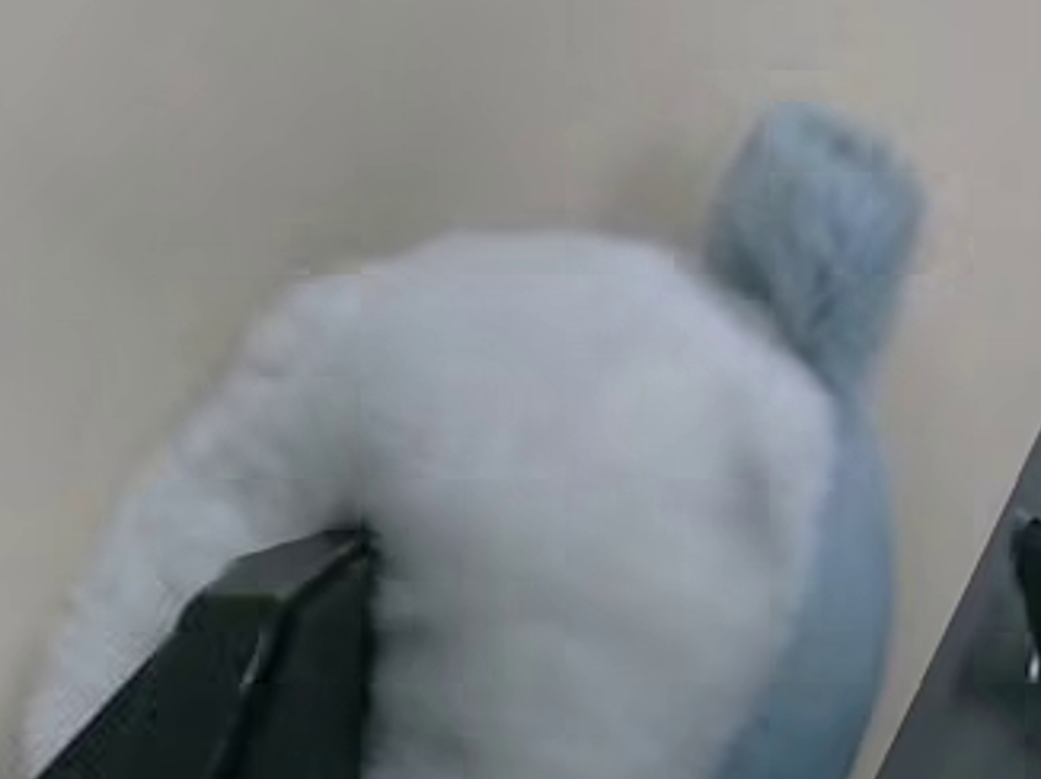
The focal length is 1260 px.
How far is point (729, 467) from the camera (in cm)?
9.4
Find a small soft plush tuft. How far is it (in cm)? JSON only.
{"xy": [815, 212], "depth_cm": 10.7}
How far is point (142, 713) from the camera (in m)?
0.07
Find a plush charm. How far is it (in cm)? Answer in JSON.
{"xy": [598, 442], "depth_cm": 9.2}
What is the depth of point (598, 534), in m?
0.09
